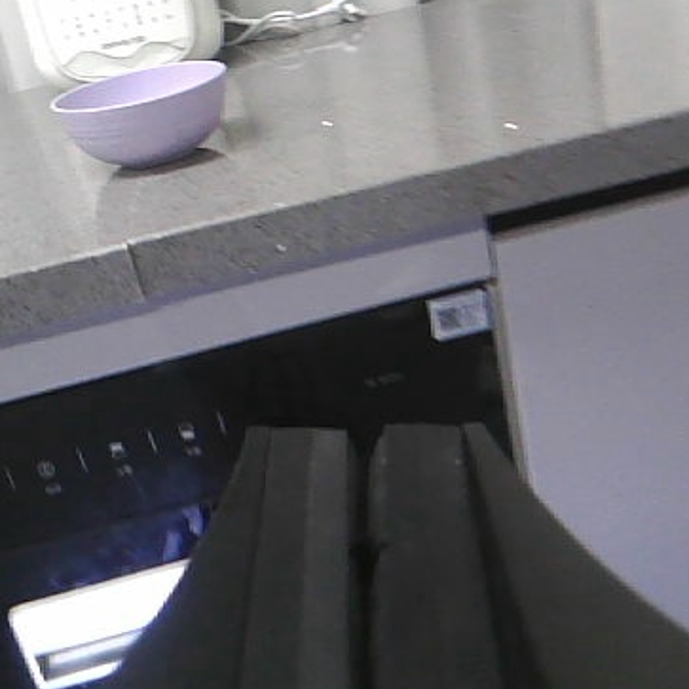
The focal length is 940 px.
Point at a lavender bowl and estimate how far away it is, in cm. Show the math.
Pixel: (143, 118)
Edges: (70, 136), (223, 98)
Size in pixels = sqrt((223 - 70)^2 + (136 - 98)^2) = 158 px
Real size: about 11.4 cm
Distance from the camera = focal length * real size / size in pixels = 940 * 11.4 / 158 = 67.8 cm
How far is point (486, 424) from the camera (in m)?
0.669
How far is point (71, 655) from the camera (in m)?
0.679
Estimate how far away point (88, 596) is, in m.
0.665
